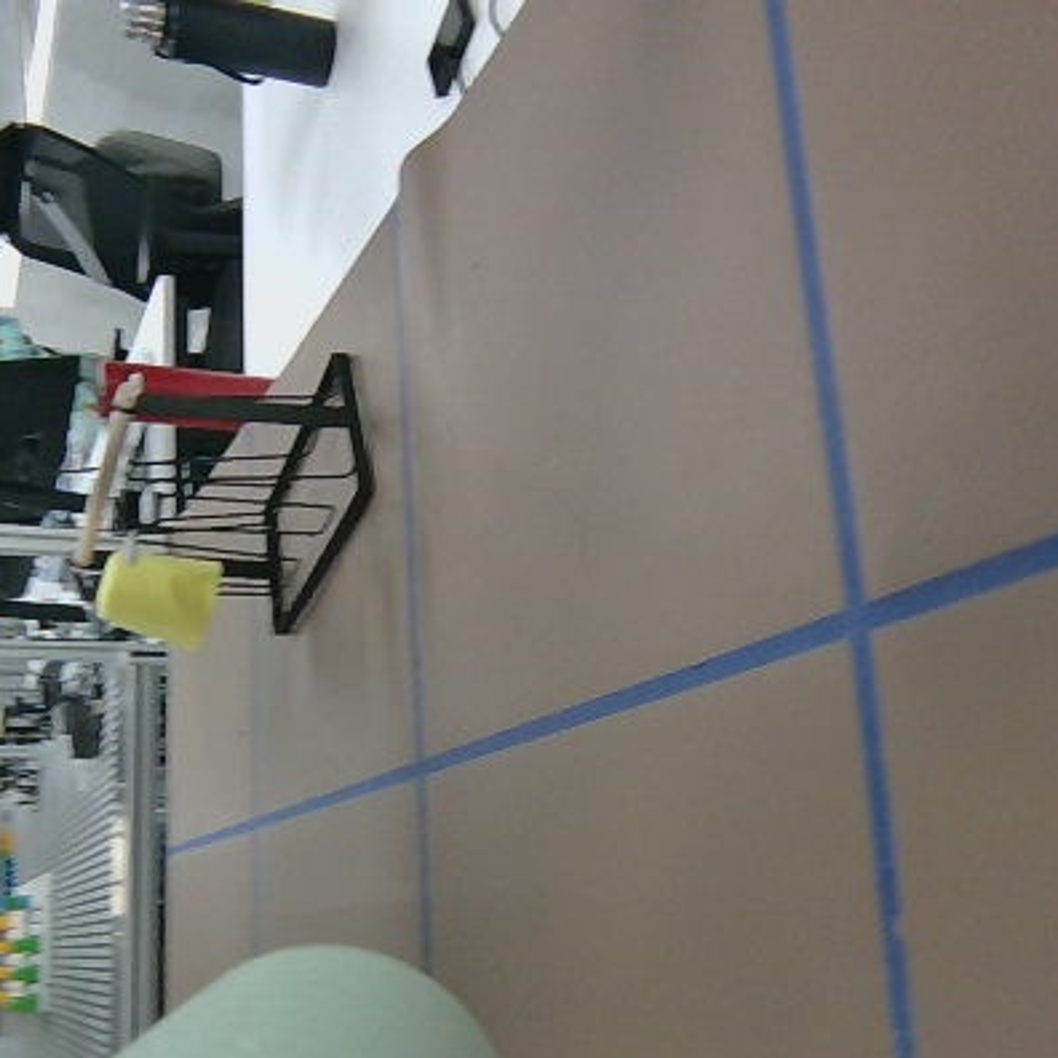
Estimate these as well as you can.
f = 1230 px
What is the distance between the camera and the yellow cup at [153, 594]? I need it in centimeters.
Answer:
Maybe 97.3 centimeters.
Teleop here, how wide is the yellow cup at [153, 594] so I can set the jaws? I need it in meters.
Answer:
Close to 0.087 meters.
